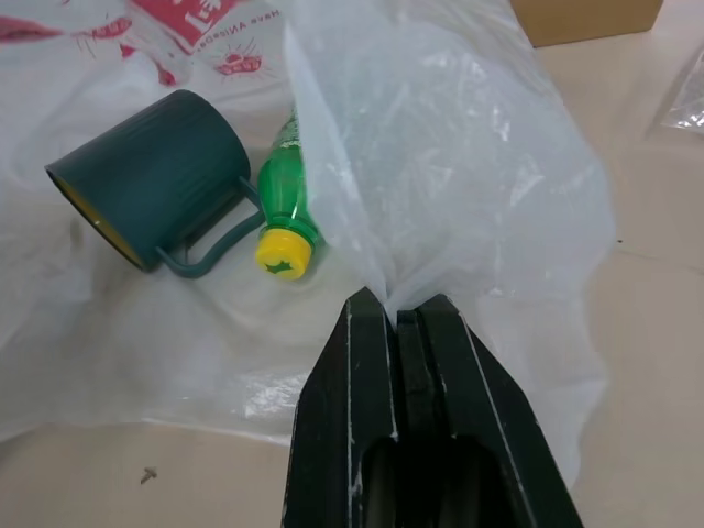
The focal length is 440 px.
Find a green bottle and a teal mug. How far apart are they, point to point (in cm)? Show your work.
Green bottle: at (288, 187), depth ≈ 23.1 cm
Teal mug: at (155, 177), depth ≈ 23.6 cm
Difference across the image ≈ 7.4 cm
Depth difference = 23.6 - 23.1 = 0.5 cm
Straight-line distance = sqrt(difference across the image^2 + depth difference^2) = sqrt(7.4^2 + 0.5^2) = 7.4 cm
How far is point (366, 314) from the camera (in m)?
0.07
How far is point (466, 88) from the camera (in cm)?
10.5
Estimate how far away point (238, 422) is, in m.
0.20
